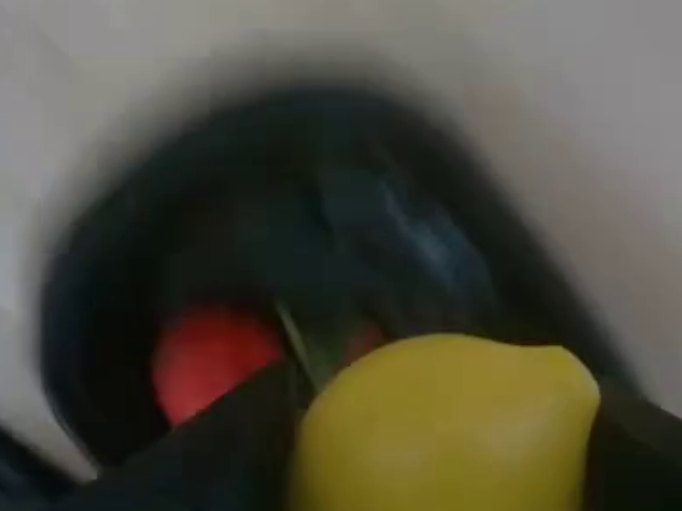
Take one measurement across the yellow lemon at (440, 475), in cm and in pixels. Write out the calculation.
Real span: about 4.3 cm
Edge pixels: (294, 452), (583, 499)
Apparent span = sqrt((583 - 294)^2 + (499 - 452)^2) = 293 px
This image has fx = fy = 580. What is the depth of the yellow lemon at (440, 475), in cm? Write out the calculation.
Distance = focal length * real span / apparent span = 580 * 4.3 / 293 = 8.5 cm
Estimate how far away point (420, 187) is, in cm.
19.7
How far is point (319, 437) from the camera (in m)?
0.08
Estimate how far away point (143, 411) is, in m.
0.20
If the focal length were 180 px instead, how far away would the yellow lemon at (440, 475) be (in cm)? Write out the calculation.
Distance = focal length * real span / apparent span = 180 * 4.3 / 293 = 2.6 cm
